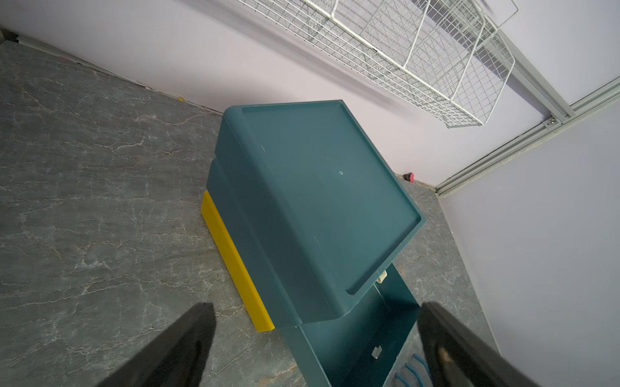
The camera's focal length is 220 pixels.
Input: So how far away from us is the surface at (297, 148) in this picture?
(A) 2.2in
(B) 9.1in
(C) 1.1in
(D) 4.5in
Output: (B)
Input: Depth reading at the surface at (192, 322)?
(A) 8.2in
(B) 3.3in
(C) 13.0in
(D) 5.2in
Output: (B)
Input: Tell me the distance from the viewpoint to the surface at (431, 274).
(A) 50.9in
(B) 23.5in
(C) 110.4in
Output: (B)
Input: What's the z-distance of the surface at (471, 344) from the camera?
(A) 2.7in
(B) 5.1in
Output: (A)
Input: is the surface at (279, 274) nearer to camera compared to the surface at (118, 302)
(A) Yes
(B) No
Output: (A)
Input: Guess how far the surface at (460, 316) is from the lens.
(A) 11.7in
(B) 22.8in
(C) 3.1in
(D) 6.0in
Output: (B)
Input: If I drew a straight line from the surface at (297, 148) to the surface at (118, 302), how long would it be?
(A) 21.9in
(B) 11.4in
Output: (B)
